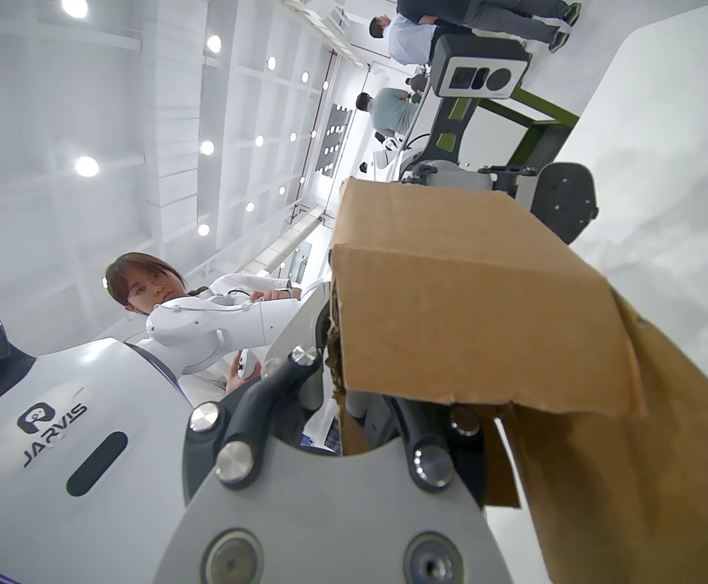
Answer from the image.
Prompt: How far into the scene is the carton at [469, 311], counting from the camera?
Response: 0.07 m

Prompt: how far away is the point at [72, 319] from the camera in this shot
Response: 3.29 m

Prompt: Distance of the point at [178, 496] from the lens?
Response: 0.28 m

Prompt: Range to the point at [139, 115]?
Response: 3.31 m

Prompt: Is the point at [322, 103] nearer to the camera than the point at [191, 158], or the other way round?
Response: the point at [191, 158]

